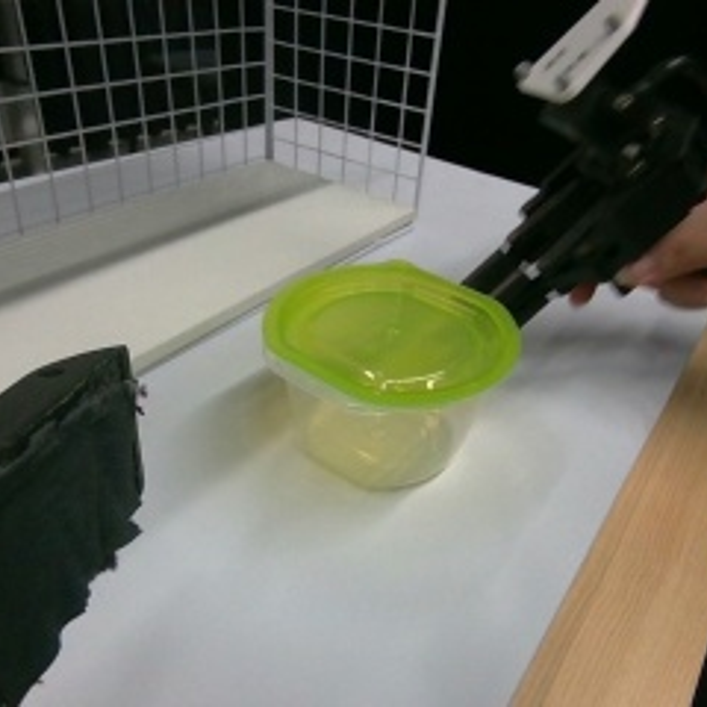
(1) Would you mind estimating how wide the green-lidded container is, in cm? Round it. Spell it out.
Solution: ten centimetres
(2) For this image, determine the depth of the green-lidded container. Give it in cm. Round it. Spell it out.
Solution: twenty-seven centimetres
